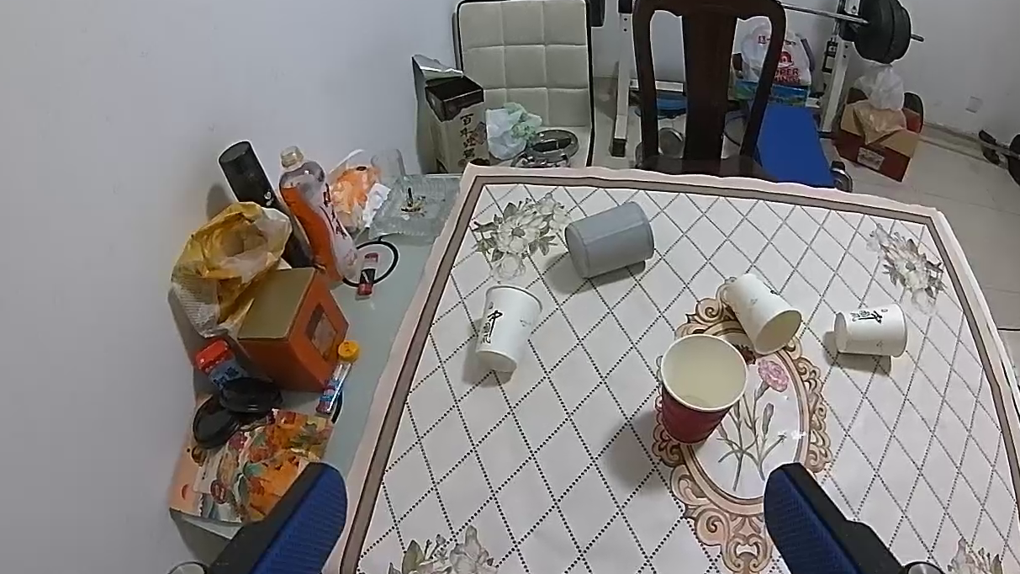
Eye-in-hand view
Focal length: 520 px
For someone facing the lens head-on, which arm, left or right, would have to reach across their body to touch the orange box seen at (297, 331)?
Left.
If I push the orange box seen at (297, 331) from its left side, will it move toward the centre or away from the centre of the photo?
Toward the centre.
